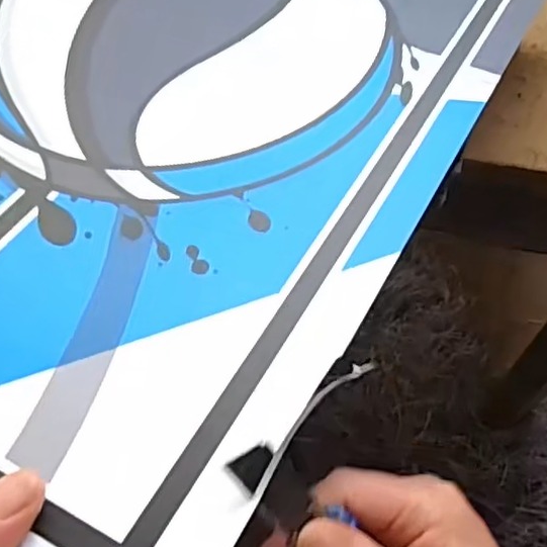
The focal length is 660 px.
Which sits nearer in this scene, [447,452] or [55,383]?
[55,383]

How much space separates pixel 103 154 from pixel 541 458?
0.925m

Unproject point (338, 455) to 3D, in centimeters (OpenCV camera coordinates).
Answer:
(11.0, 30.0, 111.7)

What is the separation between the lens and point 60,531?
235mm

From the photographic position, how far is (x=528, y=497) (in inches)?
39.66

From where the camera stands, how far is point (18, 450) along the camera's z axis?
0.830ft

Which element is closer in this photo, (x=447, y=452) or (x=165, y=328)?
(x=165, y=328)

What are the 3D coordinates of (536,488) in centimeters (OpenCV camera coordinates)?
(40.7, 33.3, 100.9)

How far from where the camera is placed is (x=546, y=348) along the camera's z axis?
78.5 cm

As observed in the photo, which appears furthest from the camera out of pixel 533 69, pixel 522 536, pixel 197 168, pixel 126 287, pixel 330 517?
pixel 522 536

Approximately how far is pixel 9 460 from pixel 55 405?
0.075 feet

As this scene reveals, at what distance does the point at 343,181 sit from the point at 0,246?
155mm

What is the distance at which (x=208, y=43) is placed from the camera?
0.377m

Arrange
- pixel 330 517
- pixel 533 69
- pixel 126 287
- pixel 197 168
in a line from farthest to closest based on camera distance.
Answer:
1. pixel 533 69
2. pixel 197 168
3. pixel 126 287
4. pixel 330 517

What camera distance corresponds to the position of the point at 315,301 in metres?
0.278

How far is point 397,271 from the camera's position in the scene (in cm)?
127.7

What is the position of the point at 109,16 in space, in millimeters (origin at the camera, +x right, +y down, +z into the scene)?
(-95, -151, 394)

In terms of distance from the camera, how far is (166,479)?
242 mm

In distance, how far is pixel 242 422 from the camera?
250 millimetres

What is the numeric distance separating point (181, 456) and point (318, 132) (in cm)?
17.3

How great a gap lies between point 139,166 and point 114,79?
0.067m

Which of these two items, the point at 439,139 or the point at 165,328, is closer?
the point at 165,328

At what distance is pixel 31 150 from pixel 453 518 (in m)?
0.257
